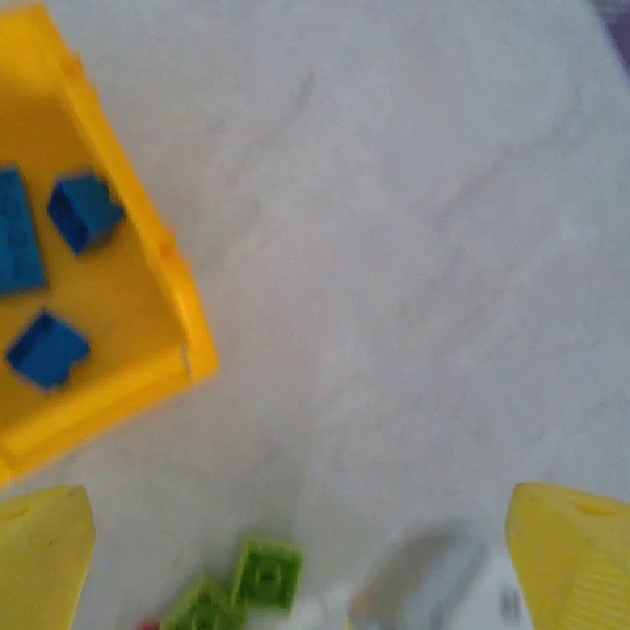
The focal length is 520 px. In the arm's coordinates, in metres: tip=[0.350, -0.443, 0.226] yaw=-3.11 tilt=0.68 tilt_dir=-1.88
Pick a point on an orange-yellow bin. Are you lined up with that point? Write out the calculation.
Orange-yellow bin: at (181, 295)
Going straight down, the gripper lands at: (201, 445)
Gap right in the picture ≈ -0.017 m
Gap up in the picture ≈ 0.068 m
Picture right, in the arm's axes = (cos(yaw), sin(yaw)) = (cos(-3.11), sin(-3.11)) = (-1.000, -0.032)
Picture up, in the arm's axes = (-sin(yaw), cos(yaw)) = (0.032, -1.000)
Move = gap right × picture right + gap up × picture up = -0.017 × (-1.000, -0.032) + 0.068 × (0.032, -1.000) = (0.019, -0.067) m
Target = tip + move = (0.350, -0.443) + (0.019, -0.067) = (0.369, -0.510) m
Length of the move = √(0.019² + (-0.067)²) = 0.070 m
Lined up (within 0.02 m)? 0.070 ≥ 0.02, so no
